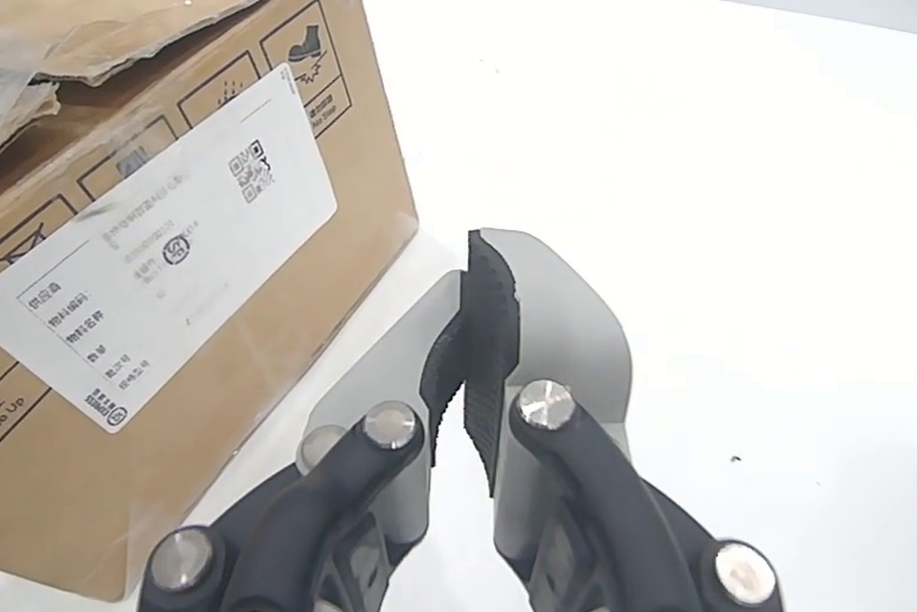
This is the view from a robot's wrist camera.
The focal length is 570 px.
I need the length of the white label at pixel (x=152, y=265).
around 5.0 inches

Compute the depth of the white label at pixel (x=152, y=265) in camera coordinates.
around 7.6 inches

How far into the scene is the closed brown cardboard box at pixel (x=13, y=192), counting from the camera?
around 5.8 inches

